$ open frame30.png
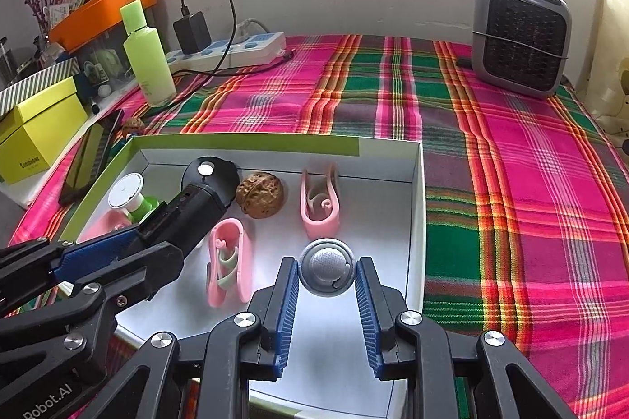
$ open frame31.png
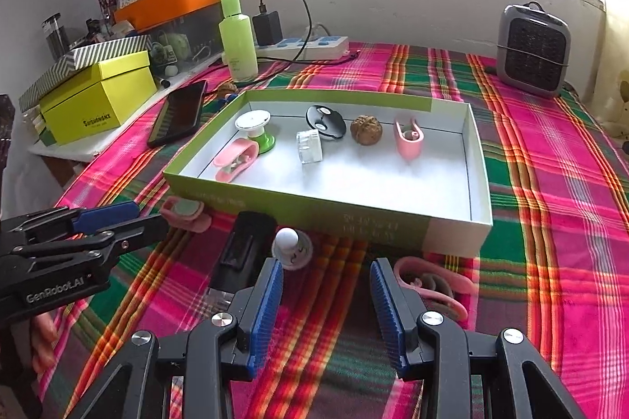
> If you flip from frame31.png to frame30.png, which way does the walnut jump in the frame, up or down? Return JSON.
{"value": "down"}
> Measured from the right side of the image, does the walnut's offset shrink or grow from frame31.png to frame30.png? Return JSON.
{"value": "grow"}
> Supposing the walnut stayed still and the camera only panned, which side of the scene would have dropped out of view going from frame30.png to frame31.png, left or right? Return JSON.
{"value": "right"}
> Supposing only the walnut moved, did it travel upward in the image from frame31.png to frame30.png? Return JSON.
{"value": "no"}
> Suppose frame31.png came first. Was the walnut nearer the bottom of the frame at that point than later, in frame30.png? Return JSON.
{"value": "no"}
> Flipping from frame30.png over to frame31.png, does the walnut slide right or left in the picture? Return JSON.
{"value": "right"}
